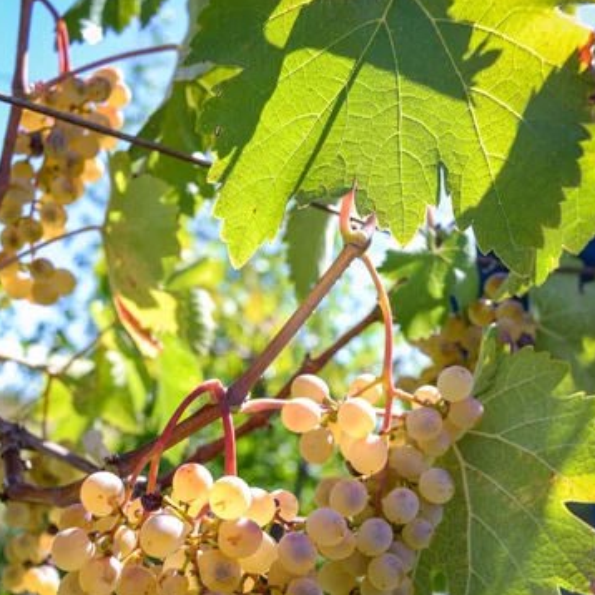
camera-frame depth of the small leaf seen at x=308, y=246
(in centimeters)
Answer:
77
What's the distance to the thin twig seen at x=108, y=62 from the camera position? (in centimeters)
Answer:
70
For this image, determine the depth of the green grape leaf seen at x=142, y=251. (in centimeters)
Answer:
72
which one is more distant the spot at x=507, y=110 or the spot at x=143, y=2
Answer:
spot at x=143, y=2
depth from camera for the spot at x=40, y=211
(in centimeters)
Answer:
70
